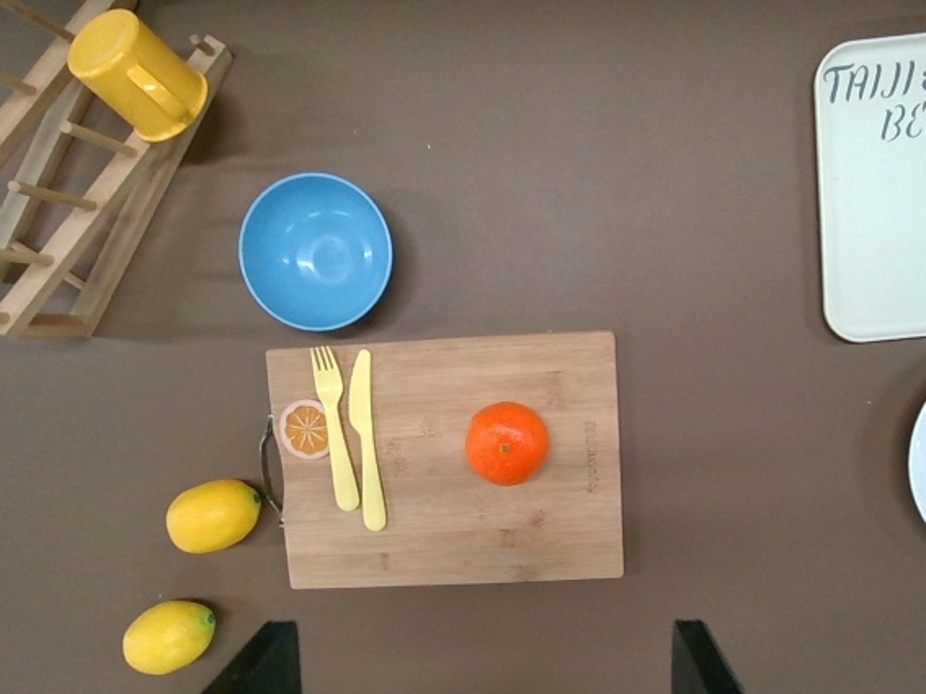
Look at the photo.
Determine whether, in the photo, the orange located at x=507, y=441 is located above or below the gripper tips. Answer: Above
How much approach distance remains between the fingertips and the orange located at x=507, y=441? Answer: Approximately 37.6 centimeters
